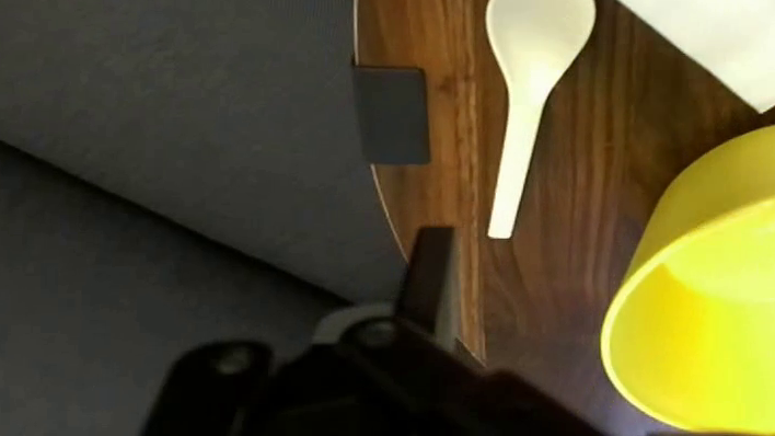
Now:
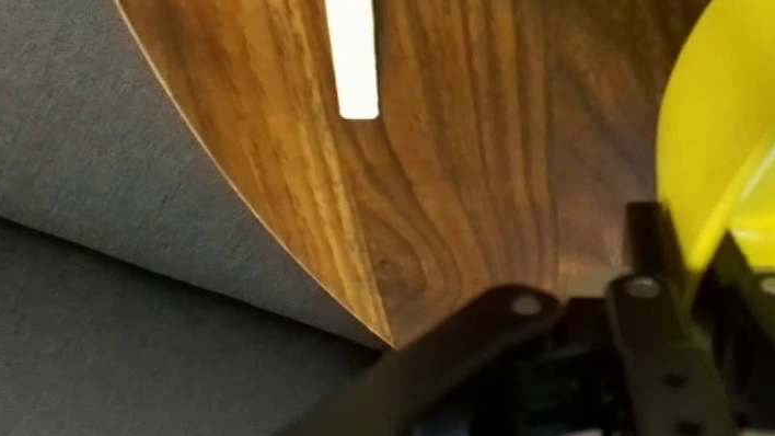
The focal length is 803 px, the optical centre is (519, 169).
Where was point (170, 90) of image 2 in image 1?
[388, 213]
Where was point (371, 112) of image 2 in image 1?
[506, 235]
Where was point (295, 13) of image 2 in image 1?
[474, 182]
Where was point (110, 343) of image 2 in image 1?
[170, 300]
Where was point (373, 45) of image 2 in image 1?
[516, 201]
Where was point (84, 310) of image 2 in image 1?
[150, 269]
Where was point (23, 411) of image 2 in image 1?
[95, 353]
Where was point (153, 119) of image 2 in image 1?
[230, 112]
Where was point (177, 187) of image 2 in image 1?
[242, 170]
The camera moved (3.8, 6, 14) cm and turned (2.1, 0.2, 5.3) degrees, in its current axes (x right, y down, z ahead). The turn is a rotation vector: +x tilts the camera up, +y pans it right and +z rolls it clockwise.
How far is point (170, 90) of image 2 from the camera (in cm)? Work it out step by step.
Match in image 1: (388, 213)
Lens distortion: small
With the camera's turn undone = (388, 213) rotated by (-2.1, -0.2, -5.3) degrees = (391, 255)
Shift in x = 391 - 170 = 221 px
Pixels from centre = 391 - 519 = -128 px
Depth = (focal length · move right - pixels from centre · move ahead) / shift = (803 · 3.8 - (-128) · 14) / 221 = (3051.4 - (-1792)) / 221 = 4843.4 / 221 = 21.9 cm
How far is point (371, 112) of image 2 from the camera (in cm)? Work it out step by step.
Match in image 1: (506, 235)
Lens distortion: small
With the camera's turn undone = (506, 235) rotated by (-2.1, -0.2, -5.3) degrees = (511, 266)
Shift in y = 266 - 112 = 154 px
Pixels from centre = 266 - 169 = 97 px
Depth = (focal length · move down - pixels from centre · move ahead) / shift = (803 · 6 - 97 · 14) / 154 = (4818 - 1358) / 154 = 3460 / 154 = 22.5 cm
